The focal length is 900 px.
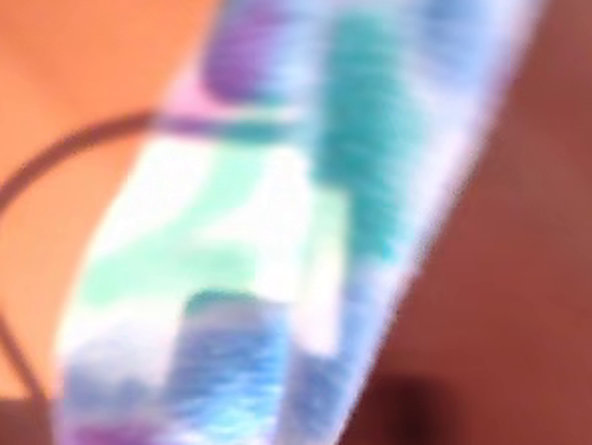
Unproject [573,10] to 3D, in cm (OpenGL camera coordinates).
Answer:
(4.7, 3.5, -15.9)

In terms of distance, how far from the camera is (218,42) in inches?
6.78

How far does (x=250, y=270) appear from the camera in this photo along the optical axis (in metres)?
0.167

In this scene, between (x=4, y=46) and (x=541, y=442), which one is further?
(x=4, y=46)

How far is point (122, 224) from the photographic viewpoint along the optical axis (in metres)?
0.175

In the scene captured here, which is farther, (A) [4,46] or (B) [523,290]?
(A) [4,46]

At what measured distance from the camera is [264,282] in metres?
0.166

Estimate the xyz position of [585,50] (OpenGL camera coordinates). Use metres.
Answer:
(0.049, 0.029, -0.158)

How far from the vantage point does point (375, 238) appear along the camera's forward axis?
0.163 meters

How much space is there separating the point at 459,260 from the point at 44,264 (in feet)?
0.265

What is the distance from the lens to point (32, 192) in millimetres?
180

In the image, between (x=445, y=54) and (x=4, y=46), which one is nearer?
(x=445, y=54)

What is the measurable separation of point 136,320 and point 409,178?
58 millimetres

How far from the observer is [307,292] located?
0.163 meters

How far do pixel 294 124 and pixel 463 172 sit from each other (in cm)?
3.2

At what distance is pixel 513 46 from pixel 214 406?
0.272ft

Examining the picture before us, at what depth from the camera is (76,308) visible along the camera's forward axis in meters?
0.176

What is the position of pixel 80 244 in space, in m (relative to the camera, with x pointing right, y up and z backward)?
(-0.042, -0.004, -0.177)

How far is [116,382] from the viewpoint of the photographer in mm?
172

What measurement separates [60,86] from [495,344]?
0.096 m
